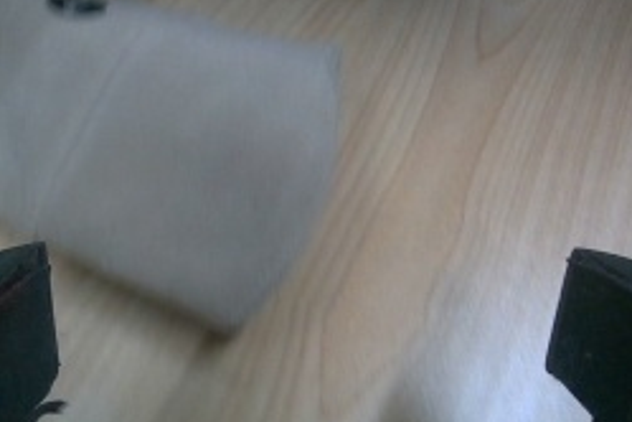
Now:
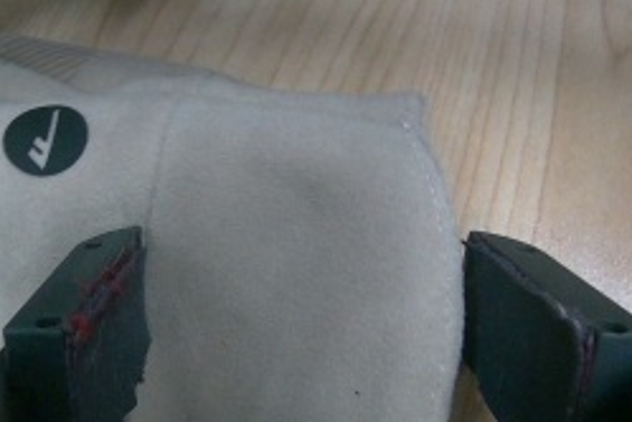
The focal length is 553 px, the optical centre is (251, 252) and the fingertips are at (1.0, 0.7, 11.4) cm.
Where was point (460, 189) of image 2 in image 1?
[349, 143]
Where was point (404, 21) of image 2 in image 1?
[351, 5]
